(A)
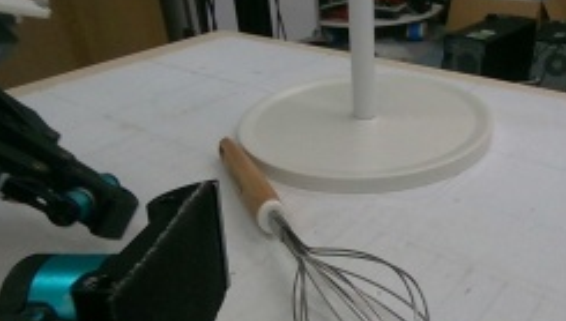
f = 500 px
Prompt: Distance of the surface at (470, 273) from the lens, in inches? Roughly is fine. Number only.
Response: 10

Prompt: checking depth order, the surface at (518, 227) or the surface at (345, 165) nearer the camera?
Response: surface at (518, 227)

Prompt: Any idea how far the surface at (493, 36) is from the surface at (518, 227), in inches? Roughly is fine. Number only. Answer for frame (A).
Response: 62

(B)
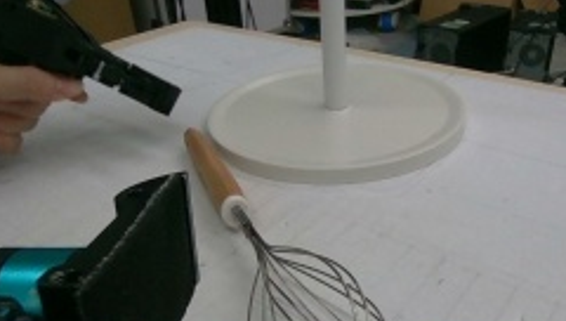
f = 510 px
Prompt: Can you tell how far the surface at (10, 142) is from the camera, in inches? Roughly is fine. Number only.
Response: 15

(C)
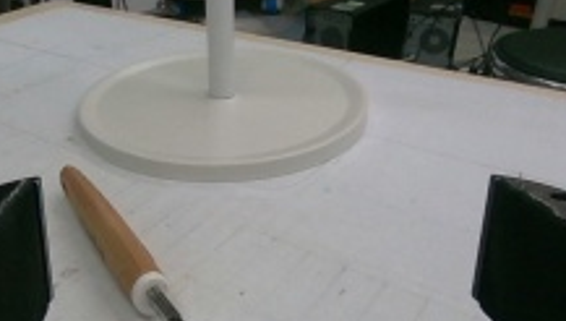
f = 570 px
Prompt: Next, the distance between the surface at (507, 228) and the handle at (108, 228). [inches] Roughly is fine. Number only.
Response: 8

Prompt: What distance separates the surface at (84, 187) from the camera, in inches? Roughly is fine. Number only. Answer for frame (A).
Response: 11

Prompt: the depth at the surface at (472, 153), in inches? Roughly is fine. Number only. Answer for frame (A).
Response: 13

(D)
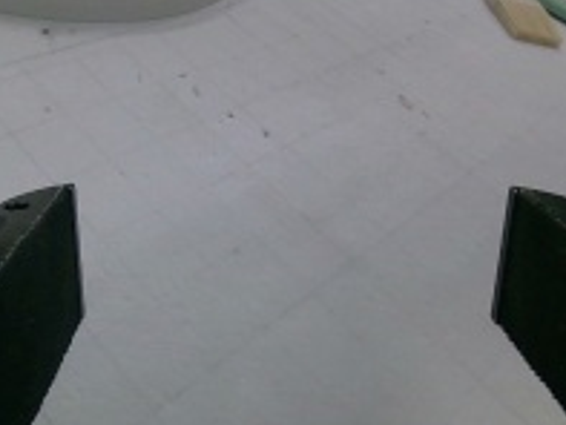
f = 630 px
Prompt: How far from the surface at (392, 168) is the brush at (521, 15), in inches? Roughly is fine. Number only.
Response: 7

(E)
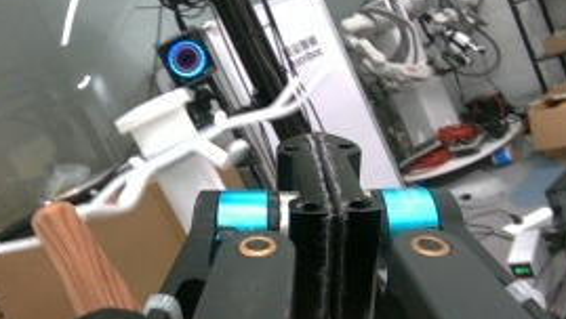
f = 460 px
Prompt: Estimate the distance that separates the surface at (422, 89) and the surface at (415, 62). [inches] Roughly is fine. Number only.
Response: 7

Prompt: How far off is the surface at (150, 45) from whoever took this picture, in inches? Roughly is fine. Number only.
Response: 115

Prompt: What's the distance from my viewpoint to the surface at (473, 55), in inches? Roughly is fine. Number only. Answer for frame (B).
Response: 68

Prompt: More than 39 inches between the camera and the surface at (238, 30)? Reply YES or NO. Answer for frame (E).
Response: YES

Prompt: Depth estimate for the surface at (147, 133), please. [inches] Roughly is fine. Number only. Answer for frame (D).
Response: 8

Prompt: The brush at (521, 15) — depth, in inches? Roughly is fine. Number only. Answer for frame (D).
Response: 14

